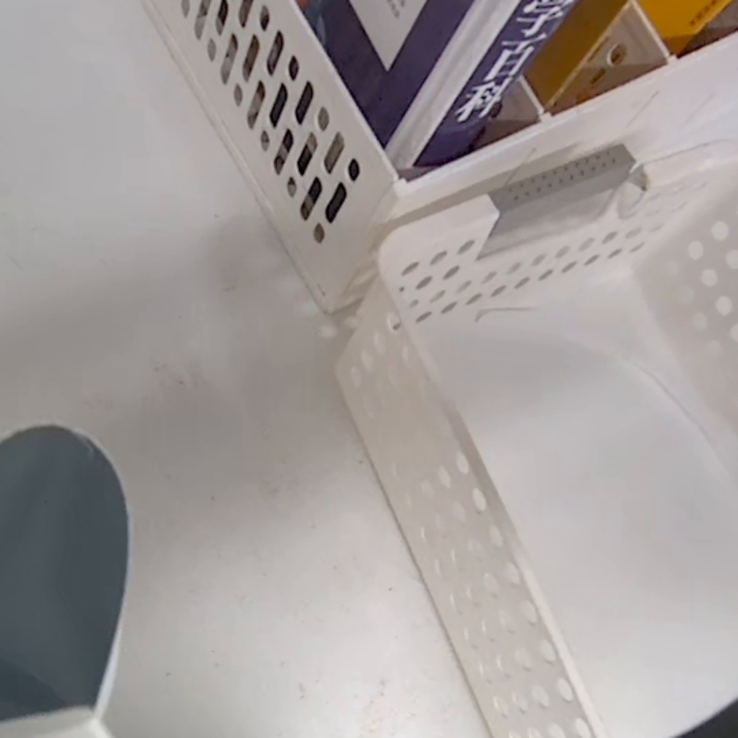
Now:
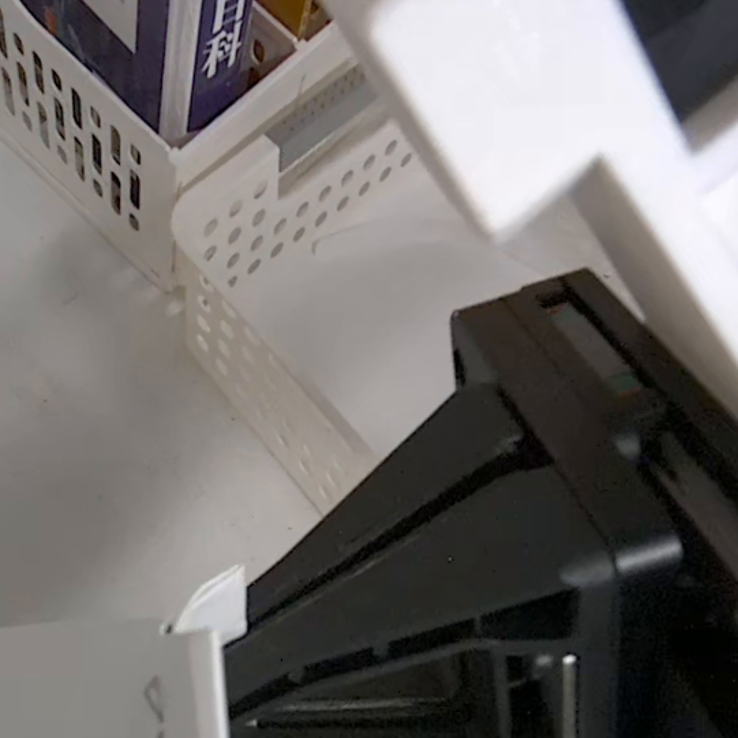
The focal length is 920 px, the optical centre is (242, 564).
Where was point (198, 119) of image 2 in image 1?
[431, 157]
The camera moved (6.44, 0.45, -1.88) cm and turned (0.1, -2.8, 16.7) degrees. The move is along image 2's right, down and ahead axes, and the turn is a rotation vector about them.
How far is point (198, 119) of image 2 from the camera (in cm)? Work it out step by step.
Same point in image 1: (431, 157)
Lens distortion: small, but non-square pixels can throw off triangulation
Depth by eye ~ 38.8 cm
